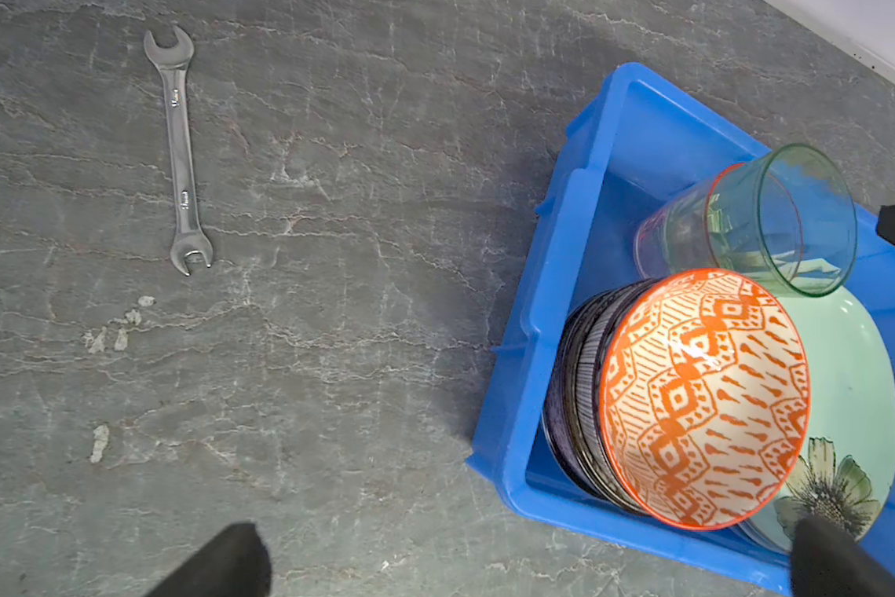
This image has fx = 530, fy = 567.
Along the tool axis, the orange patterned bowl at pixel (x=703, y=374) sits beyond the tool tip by 18.3 centimetres.
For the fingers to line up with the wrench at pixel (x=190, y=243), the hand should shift 17.9 centimetres left.
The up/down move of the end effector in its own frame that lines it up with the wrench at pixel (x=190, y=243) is 4.0 centimetres down.
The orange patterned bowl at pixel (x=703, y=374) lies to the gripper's right.
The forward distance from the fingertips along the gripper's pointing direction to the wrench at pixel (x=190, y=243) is 20.8 centimetres.
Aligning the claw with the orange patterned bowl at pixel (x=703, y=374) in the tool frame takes 11.1 centimetres right and 10.8 centimetres down.
